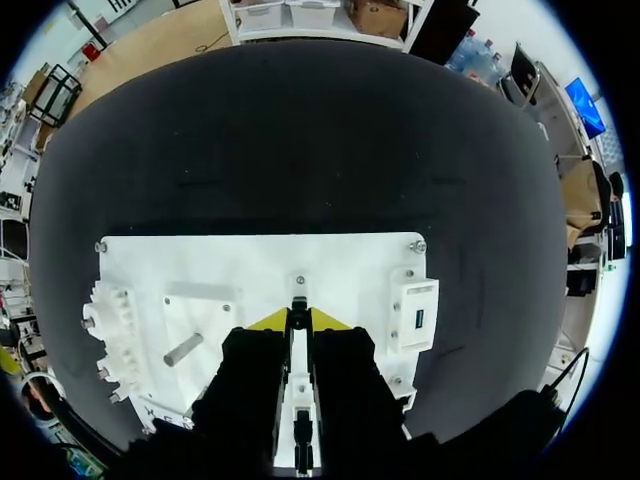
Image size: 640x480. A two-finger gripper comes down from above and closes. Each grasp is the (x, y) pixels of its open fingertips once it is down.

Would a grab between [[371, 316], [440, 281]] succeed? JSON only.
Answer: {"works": true}

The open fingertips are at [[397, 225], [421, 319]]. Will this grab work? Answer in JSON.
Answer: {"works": false, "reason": "finger_hits_object"}

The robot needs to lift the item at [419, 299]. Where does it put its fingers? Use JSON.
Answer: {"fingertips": [[397, 266], [413, 353]]}

